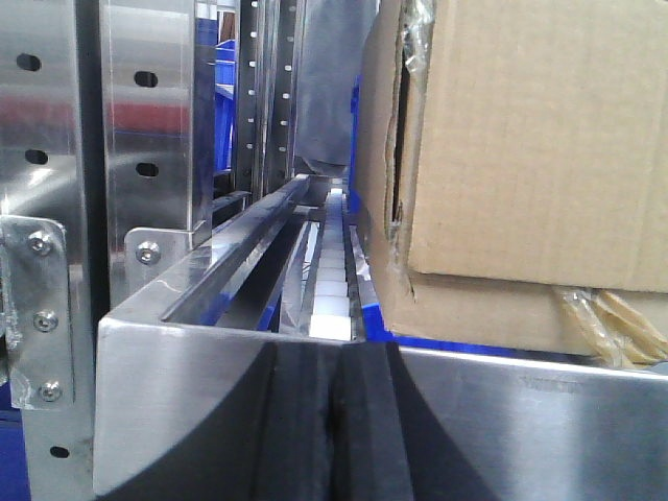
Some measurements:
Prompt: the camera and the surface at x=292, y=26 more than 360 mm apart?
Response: yes

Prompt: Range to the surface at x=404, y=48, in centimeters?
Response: roughly 22.8 cm

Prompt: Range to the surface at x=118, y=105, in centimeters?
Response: roughly 26.5 cm

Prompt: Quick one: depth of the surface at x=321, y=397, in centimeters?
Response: roughly 8.3 cm

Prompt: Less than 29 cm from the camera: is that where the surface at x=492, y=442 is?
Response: yes

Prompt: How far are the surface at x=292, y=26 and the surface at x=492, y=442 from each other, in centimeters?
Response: roughly 82.8 cm

